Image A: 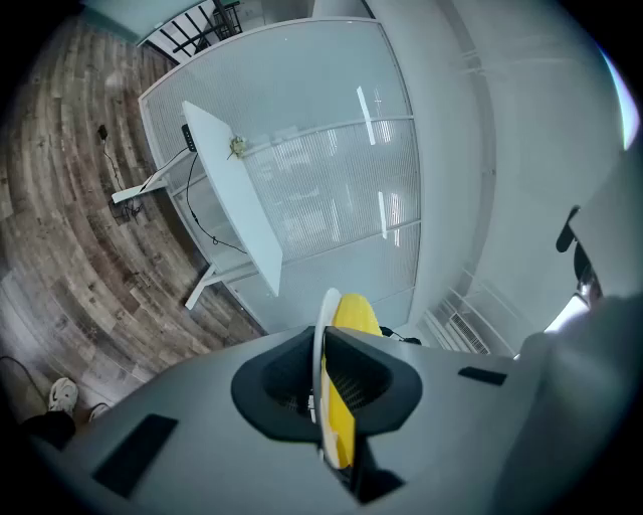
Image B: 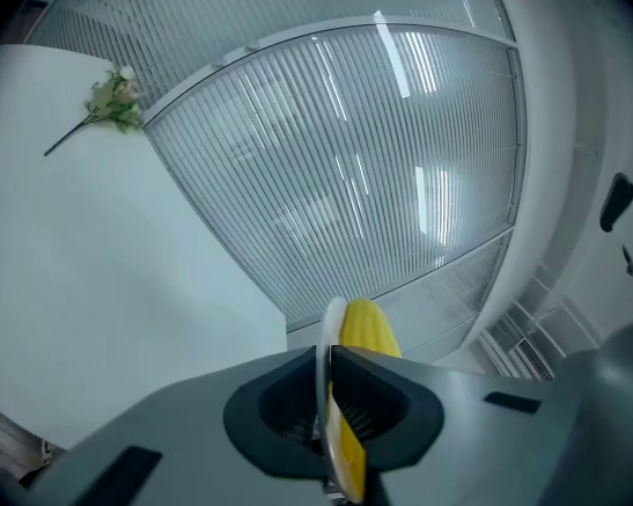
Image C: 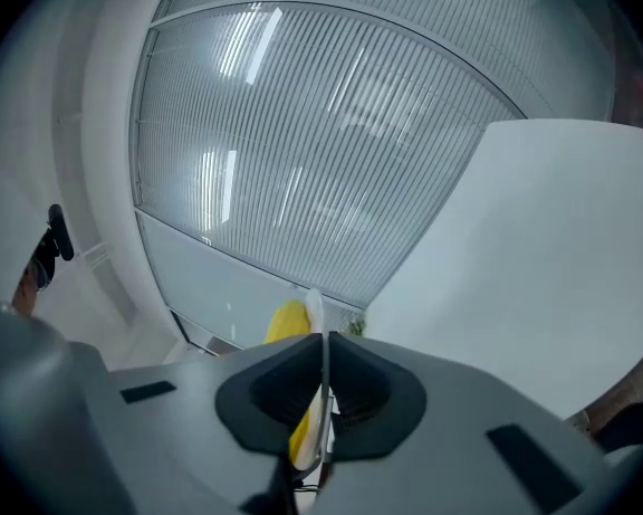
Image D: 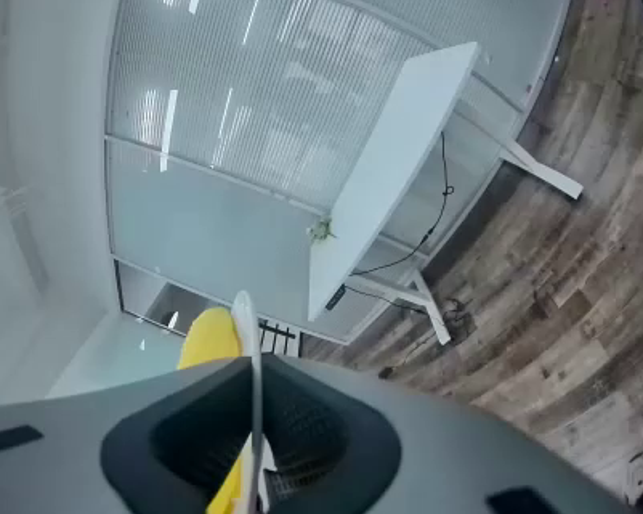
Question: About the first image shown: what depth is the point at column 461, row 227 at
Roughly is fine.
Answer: 1.7 m

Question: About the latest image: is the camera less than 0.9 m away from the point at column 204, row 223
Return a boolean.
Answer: False

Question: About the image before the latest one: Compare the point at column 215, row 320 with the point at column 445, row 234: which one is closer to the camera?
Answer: The point at column 445, row 234

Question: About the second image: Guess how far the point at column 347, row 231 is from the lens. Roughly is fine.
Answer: 0.6 m

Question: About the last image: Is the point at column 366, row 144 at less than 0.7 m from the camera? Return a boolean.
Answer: False

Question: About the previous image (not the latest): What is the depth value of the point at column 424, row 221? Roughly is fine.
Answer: 0.5 m

